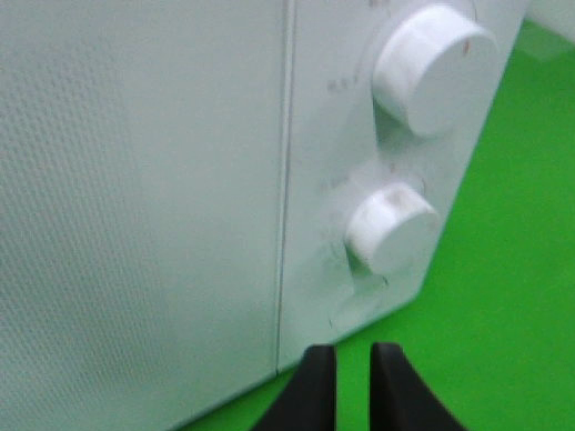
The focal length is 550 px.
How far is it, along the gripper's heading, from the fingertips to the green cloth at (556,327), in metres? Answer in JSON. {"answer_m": 0.201}
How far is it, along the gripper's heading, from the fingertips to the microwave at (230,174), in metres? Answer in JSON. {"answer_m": 0.082}
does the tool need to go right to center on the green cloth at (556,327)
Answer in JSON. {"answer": true}
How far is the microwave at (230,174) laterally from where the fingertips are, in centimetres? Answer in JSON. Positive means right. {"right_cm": -4.1}
